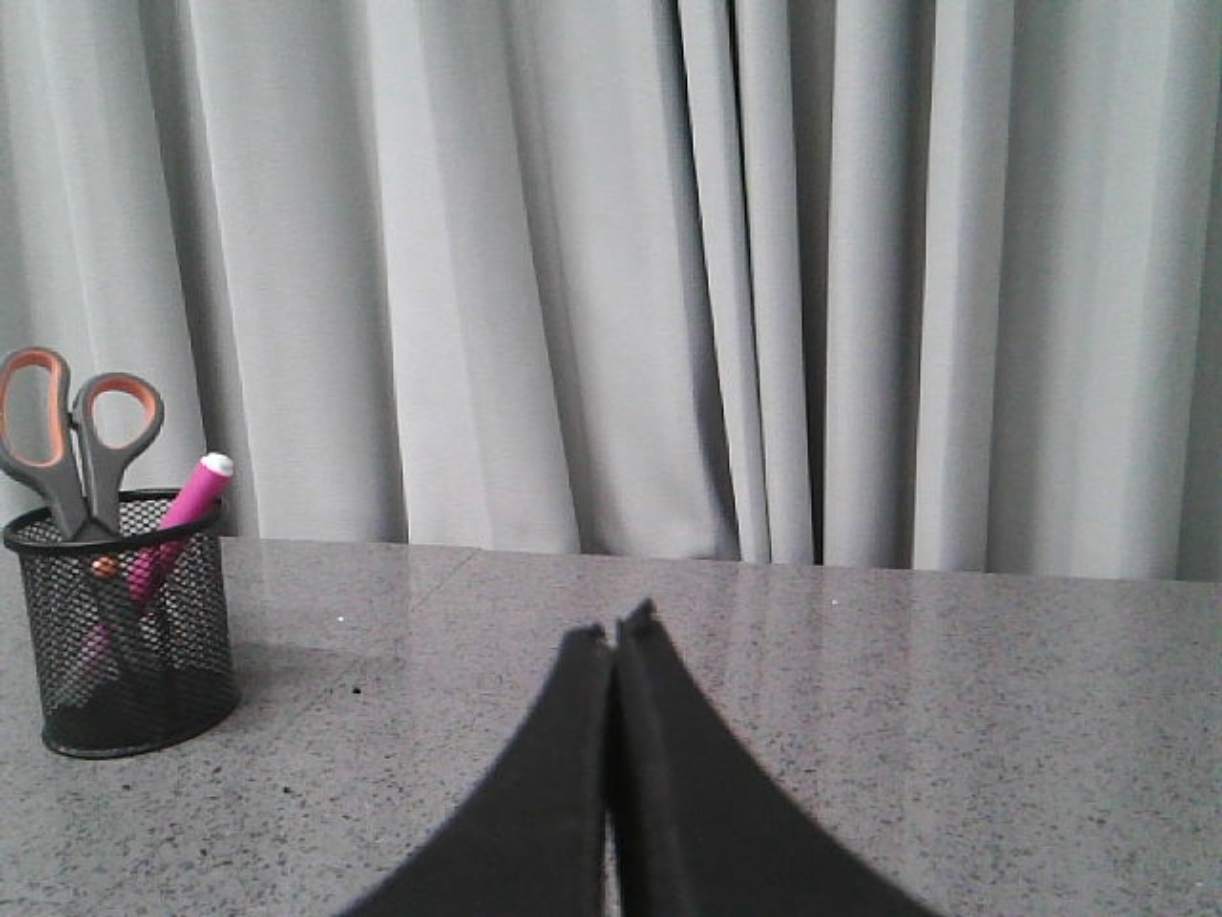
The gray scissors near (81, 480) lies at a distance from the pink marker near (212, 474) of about 2.9 inches.
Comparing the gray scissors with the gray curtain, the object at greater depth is the gray curtain.
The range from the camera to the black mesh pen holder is 15.8 inches.
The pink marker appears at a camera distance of 16.9 inches.
